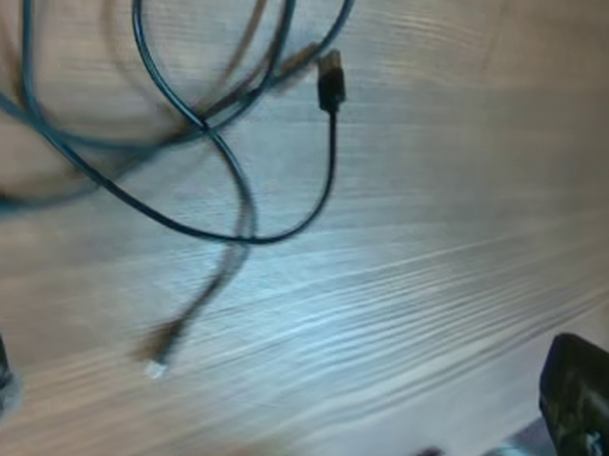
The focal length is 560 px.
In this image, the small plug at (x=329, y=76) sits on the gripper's right.
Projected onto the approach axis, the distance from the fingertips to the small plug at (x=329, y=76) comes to 191 mm.
